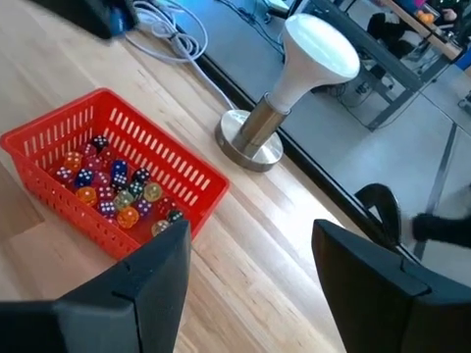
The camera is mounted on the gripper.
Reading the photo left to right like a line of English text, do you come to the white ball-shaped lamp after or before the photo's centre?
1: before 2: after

2

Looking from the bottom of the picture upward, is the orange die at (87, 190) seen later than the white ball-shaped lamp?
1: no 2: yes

1

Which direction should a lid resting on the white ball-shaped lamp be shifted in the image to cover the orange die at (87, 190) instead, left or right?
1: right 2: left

2

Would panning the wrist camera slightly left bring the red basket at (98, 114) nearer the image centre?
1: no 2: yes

2

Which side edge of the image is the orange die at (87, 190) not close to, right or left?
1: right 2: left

1

